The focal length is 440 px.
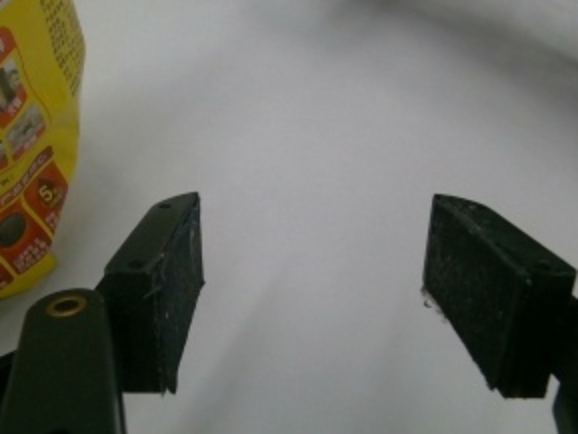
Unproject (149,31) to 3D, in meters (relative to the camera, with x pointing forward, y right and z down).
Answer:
(0.254, -0.083, -0.110)

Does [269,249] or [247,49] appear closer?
[269,249]

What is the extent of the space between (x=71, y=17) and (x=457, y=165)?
0.716ft

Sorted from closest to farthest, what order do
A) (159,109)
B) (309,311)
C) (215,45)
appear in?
1. (309,311)
2. (159,109)
3. (215,45)

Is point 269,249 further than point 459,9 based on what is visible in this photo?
No

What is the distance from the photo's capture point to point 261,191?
218 millimetres

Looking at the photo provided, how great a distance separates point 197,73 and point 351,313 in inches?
6.21

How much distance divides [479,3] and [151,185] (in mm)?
330

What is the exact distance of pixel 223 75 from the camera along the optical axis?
25.2 cm

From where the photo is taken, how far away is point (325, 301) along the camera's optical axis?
19.7cm

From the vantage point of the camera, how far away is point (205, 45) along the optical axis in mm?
260

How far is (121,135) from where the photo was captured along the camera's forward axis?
212 millimetres

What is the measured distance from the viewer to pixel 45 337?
60 mm

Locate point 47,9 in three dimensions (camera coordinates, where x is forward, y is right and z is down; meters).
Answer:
(0.121, -0.069, -0.059)

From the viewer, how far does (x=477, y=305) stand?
0.086 m

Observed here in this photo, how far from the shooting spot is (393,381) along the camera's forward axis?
0.187m

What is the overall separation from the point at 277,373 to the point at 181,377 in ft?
0.125

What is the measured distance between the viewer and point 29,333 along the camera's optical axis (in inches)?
2.40

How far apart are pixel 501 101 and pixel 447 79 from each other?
42 millimetres

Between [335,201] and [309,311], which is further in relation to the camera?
[335,201]

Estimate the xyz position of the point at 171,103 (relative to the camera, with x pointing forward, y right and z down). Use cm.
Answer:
(23.1, -6.3, -6.1)

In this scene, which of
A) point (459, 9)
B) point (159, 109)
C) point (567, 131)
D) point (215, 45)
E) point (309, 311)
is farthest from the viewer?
point (459, 9)

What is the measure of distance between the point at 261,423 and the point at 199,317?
0.156 feet
